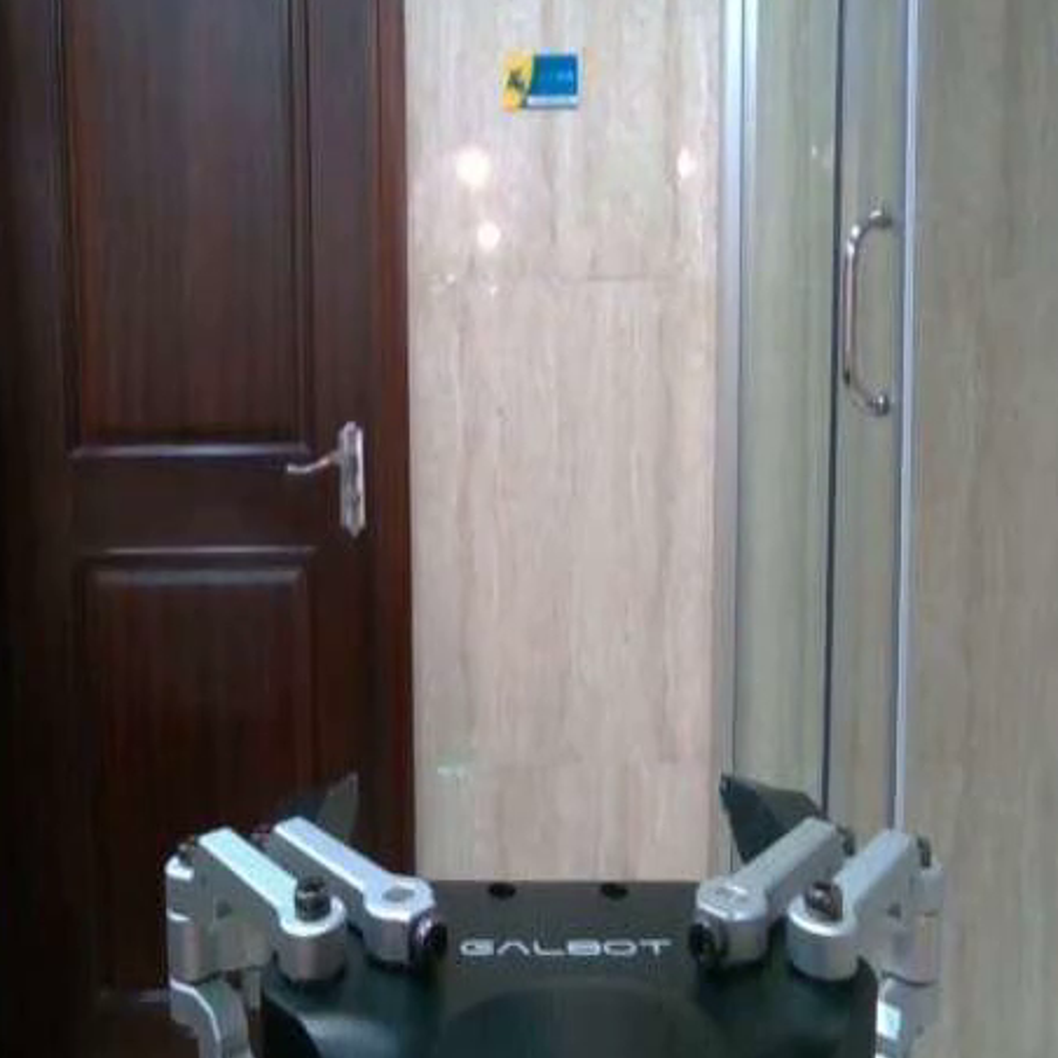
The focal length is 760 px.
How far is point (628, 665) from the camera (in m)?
1.289
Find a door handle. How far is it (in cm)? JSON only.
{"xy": [345, 457], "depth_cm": 135.7}
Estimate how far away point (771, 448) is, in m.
1.243
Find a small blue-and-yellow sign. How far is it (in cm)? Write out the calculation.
Pixel: (537, 78)
Endpoints: (504, 80), (579, 80)
Size in the image = 579 - 504 = 75 px
Physical size ≈ 12.4 cm
Depth = focal length × physical size / size in the image = 760 × 12.4 / 75 = 125.7 cm
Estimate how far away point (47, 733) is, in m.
1.389
